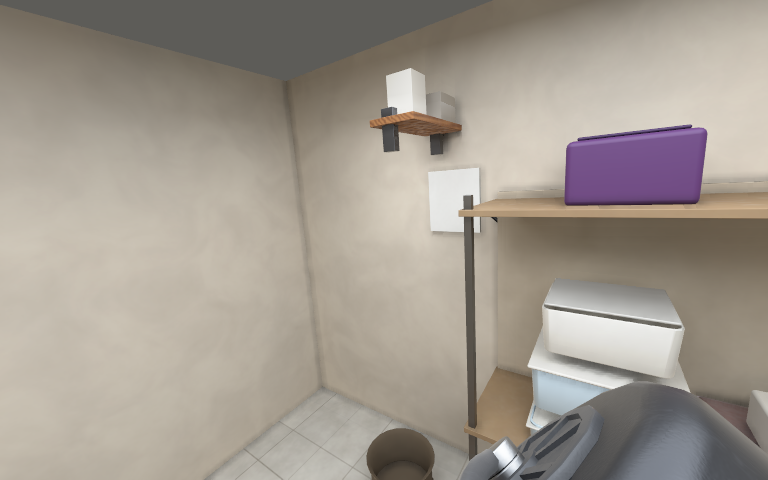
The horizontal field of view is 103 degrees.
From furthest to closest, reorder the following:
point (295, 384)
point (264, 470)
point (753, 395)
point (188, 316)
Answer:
1. point (295, 384)
2. point (264, 470)
3. point (188, 316)
4. point (753, 395)

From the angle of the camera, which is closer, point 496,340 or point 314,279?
point 496,340

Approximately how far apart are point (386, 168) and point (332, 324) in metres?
1.392

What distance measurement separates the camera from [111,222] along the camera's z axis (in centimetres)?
155.0

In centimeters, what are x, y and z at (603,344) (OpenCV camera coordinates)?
(76.7, 36.5, 107.2)

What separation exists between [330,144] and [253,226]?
80.4 centimetres

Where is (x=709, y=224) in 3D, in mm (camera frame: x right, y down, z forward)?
(1222, -58, 1152)

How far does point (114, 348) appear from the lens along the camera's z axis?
1585 millimetres

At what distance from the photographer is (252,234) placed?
7.159 feet

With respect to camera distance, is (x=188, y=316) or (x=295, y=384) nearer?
(x=188, y=316)

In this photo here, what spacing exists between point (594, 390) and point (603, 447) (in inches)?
52.54

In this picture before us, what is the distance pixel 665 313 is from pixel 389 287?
4.750 ft

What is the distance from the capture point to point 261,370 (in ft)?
7.536

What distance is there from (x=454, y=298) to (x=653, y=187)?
1147 millimetres

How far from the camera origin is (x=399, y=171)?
1926mm

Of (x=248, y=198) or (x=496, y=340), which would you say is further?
(x=248, y=198)

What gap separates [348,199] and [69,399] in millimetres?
1790

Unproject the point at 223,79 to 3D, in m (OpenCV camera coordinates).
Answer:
(-1.027, -1.027, 1.964)

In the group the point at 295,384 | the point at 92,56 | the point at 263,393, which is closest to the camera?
the point at 92,56

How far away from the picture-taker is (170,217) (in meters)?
1.761

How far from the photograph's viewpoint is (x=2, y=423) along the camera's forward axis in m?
1.294

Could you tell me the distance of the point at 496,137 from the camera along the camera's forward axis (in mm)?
1562

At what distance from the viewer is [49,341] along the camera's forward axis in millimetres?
1394
